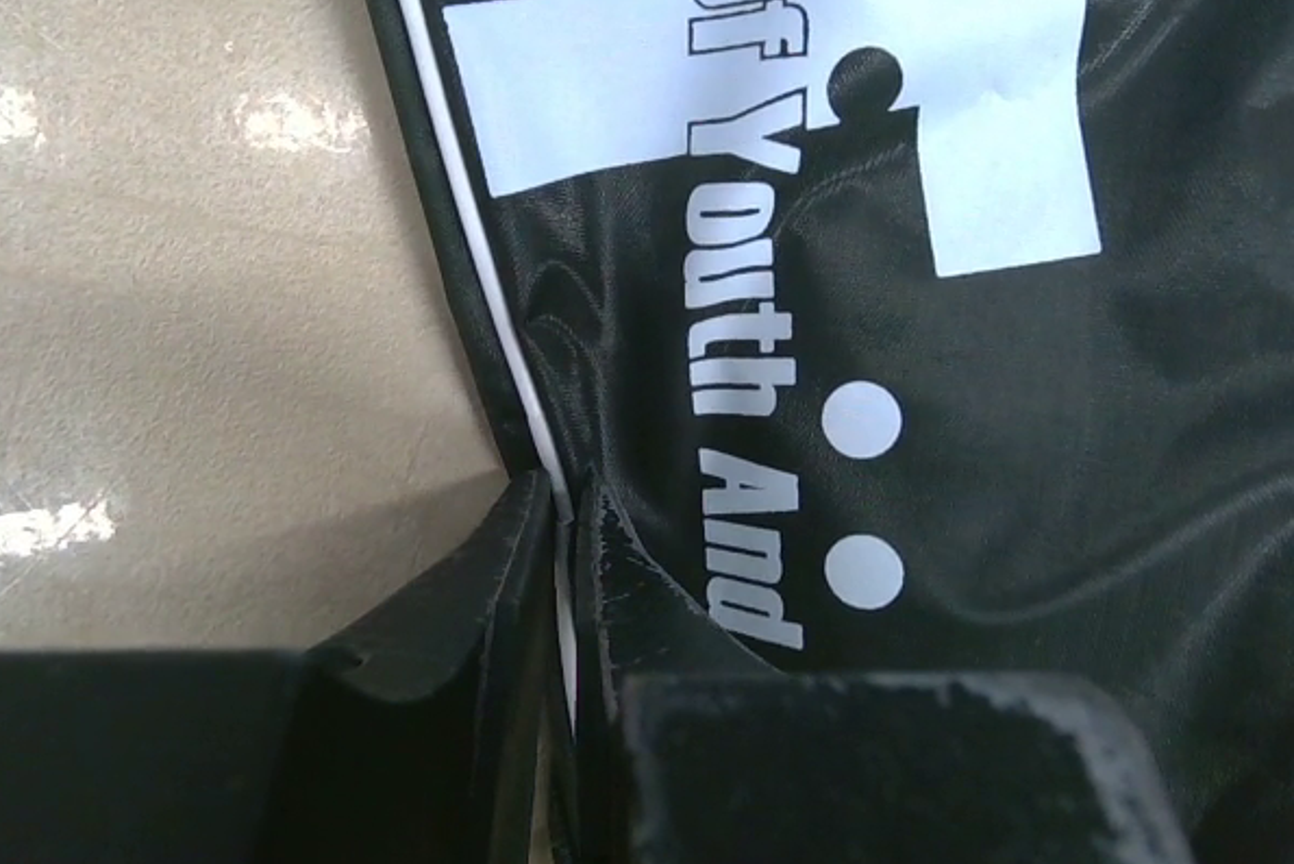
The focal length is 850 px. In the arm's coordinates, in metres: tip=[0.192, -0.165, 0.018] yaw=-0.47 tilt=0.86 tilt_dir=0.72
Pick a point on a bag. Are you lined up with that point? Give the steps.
Bag: pixel (851, 157)
Spot straight below the gripper: (565, 499)
Error right in the picture: about 0.042 m
Error up in the picture: about 0.059 m
Picture right, in the arm's axes = (cos(yaw), sin(yaw)) = (cos(-0.47), sin(-0.47)) = (0.892, -0.453)
Picture up, in the arm's axes = (-sin(yaw), cos(yaw)) = (0.453, 0.892)
Move = error right * picture right + error up * picture up = 0.042 * (0.892, -0.453) + 0.059 * (0.453, 0.892) = (0.064, 0.034) m
New position = tip + move = (0.192, -0.165) + (0.064, 0.034) = (0.256, -0.131) m
Length of the move = sqrt(0.064^2 + 0.034^2) = 0.072 m
Lined up (within 0.02 m)? 0.072 >= 0.02, so no
